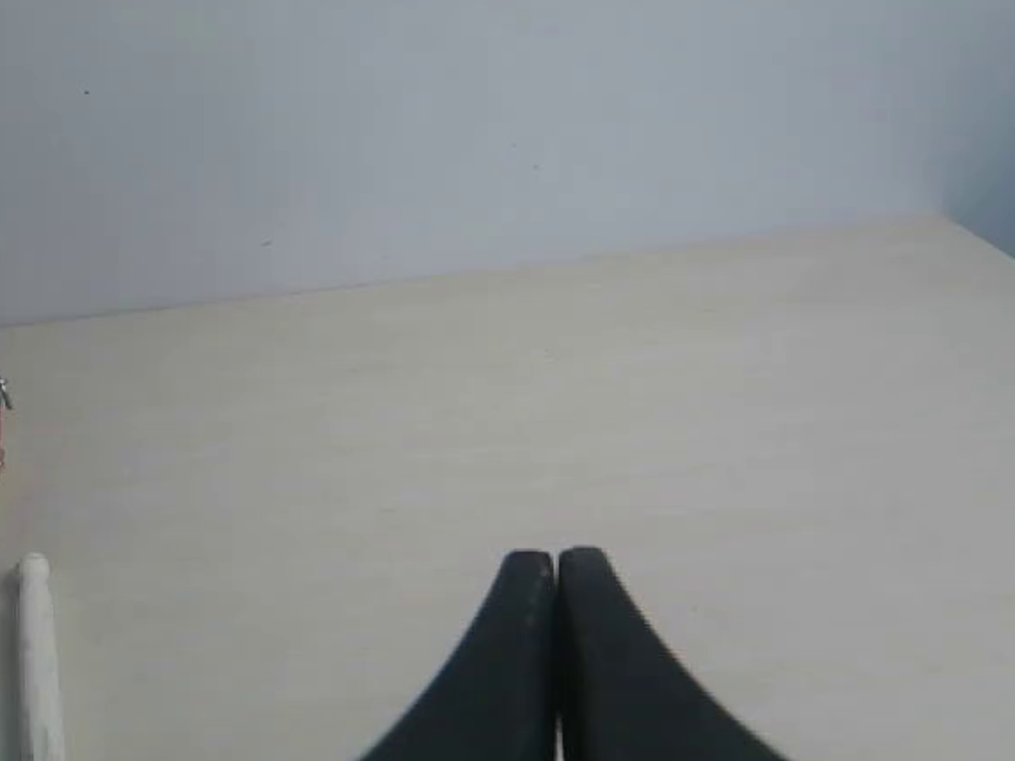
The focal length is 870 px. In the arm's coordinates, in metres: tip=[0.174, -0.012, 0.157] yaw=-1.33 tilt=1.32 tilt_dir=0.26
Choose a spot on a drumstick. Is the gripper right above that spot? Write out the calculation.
Drumstick: pixel (41, 724)
Where the gripper would land: below the picture
Gap right in the picture: about -0.201 m
Gap up in the picture: about 0.124 m
Picture right, in the arm's axes = (cos(yaw), sin(yaw)) = (cos(-1.33), sin(-1.33)) = (0.238, -0.971)
Picture up, in the arm's axes = (-sin(yaw), cos(yaw)) = (0.971, 0.238)
Move = gap right * picture right + gap up * picture up = -0.201 * (0.238, -0.971) + 0.124 * (0.971, 0.238) = (0.073, 0.225) m
New position = tip + move = (0.174, -0.012) + (0.073, 0.225) = (0.247, 0.213) m
Length of the move = sqrt(0.073^2 + 0.225^2) = 0.237 m
Lined up (within 0.02 m)? 0.237 >= 0.02, so no
